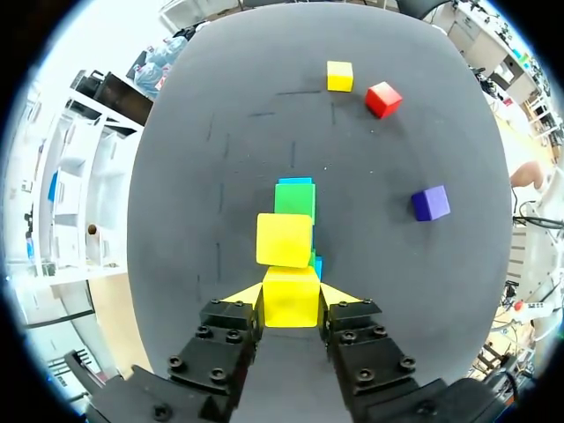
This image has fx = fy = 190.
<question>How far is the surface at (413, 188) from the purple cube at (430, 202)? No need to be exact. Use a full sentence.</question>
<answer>The 3D distance between the surface at (413, 188) and the purple cube at (430, 202) comes to 4cm.</answer>
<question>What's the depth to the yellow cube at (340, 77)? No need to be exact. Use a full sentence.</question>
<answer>Relative to the camera, the yellow cube at (340, 77) sits at a depth of 17cm.</answer>
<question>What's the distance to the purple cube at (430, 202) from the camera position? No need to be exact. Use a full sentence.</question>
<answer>The estimated depth of the purple cube at (430, 202) from the camera is 14cm.</answer>
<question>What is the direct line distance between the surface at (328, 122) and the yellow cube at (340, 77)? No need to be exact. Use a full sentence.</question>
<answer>The vector from the surface at (328, 122) to the yellow cube at (340, 77) has a length of 6cm.</answer>
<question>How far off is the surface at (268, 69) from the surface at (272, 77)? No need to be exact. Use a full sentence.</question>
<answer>The vector from the surface at (272, 77) to the surface at (268, 69) has a length of 2cm.</answer>
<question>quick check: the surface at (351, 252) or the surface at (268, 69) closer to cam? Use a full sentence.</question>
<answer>Looking at the surface at (351, 252) and the surface at (268, 69), the camera sits closer to the surface at (351, 252).</answer>
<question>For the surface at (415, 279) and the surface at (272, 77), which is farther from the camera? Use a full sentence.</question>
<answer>In this photo, of the surface at (415, 279) and the surface at (272, 77), the more distant one is the surface at (272, 77).</answer>
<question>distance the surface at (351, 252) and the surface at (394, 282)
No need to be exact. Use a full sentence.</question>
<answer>The direct distance between the surface at (351, 252) and the surface at (394, 282) works out to 6cm.</answer>
